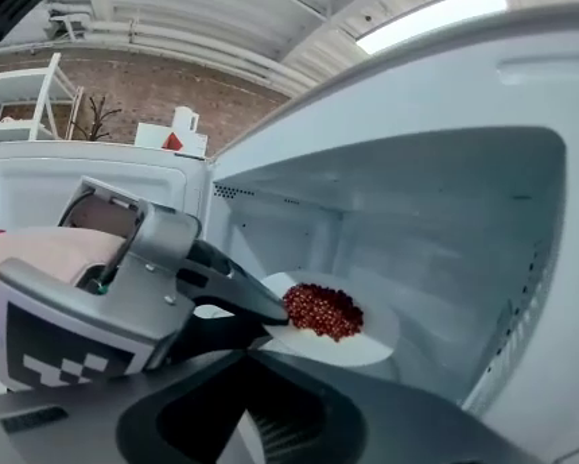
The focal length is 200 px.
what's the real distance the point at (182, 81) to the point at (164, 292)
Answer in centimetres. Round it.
Approximately 247 centimetres.
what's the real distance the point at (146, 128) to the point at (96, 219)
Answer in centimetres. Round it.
Approximately 158 centimetres.
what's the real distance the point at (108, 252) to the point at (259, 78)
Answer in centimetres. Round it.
Approximately 259 centimetres.
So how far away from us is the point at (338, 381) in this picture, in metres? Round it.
The point at (338, 381) sits about 0.07 metres away.
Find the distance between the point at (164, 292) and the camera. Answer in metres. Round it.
It's roughly 0.07 metres from the lens.
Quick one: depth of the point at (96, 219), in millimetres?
The depth is 96 millimetres.
